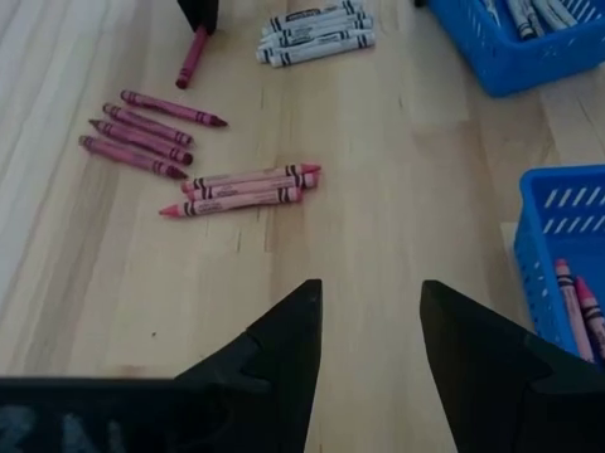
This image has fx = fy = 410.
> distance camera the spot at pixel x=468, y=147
26.2 centimetres
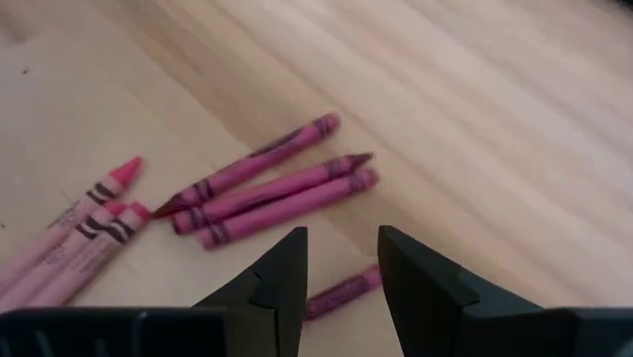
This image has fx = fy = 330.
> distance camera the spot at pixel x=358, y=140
16.4 centimetres
